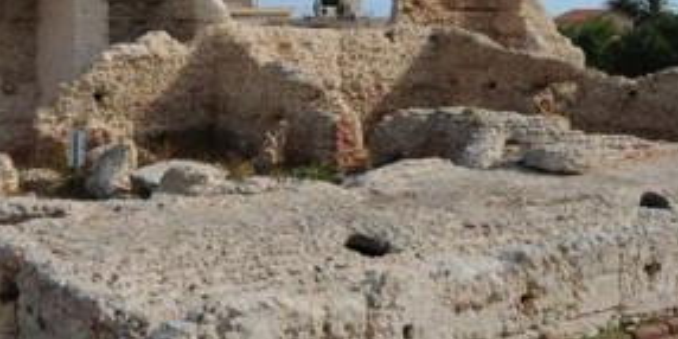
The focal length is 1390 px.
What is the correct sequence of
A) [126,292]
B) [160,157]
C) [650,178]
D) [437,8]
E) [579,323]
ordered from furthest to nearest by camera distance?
1. [437,8]
2. [160,157]
3. [650,178]
4. [579,323]
5. [126,292]

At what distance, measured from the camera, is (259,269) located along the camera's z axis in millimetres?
8572

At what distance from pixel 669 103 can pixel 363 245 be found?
10338 mm

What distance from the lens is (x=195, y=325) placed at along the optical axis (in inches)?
291

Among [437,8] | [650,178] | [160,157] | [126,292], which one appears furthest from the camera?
[437,8]

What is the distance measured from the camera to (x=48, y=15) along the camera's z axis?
19483 millimetres

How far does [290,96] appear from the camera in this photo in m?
16.7

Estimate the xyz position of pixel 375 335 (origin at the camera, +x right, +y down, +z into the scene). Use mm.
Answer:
(219, 990, 8289)

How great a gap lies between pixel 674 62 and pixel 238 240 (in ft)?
121

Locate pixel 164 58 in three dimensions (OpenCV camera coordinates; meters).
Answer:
(-2.21, -1.41, 17.52)

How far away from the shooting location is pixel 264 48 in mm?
17965

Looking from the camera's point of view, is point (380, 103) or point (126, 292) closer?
point (126, 292)

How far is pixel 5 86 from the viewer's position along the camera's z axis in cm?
1975

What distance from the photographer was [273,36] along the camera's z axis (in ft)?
60.3

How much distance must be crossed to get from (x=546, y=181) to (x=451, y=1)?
1189 centimetres

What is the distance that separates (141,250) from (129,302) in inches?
39.7

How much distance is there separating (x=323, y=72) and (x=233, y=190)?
7967 millimetres

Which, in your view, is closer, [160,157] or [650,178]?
[650,178]

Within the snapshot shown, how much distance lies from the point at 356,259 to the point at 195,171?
14.9 ft

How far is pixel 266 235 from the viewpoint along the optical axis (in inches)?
362

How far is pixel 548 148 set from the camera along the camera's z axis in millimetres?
12341

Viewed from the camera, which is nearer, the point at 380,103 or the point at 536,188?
the point at 536,188

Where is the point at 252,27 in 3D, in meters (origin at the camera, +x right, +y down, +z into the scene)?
(-1.16, -1.90, 18.55)
